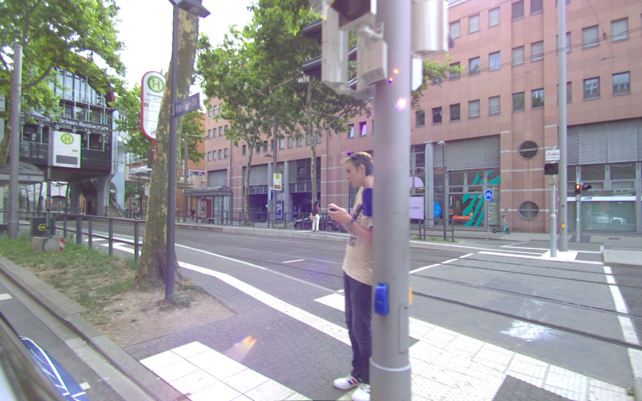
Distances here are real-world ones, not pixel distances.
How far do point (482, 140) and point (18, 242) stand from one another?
2675 centimetres

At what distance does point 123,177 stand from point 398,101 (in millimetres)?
46066

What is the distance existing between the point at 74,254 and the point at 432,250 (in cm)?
1113

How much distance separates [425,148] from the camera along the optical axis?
27.2 meters

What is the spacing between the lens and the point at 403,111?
6.66ft

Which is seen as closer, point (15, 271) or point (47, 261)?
point (15, 271)

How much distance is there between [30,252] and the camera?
374 inches

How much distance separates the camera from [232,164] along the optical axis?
146ft

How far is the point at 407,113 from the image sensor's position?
208 centimetres

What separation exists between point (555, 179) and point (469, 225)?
242 inches

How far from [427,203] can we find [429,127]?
5.94 m

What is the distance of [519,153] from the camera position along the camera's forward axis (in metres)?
23.1

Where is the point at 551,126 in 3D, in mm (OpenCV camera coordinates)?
(15338, -4647, 21718)

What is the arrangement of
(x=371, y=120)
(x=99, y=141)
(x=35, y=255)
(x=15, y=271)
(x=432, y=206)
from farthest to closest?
1. (x=99, y=141)
2. (x=432, y=206)
3. (x=35, y=255)
4. (x=15, y=271)
5. (x=371, y=120)

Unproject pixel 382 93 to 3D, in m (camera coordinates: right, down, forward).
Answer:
(0.42, -0.66, 2.13)

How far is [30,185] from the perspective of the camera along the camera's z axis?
16.0 metres

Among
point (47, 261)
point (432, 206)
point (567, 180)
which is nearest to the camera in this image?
point (47, 261)

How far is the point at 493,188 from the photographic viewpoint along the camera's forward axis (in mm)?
24533

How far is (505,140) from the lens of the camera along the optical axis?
23.4 meters

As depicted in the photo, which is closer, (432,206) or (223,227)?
(223,227)

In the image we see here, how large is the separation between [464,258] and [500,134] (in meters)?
16.9

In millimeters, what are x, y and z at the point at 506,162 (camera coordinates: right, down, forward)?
(13295, -2538, 23335)

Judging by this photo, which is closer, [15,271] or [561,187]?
[15,271]
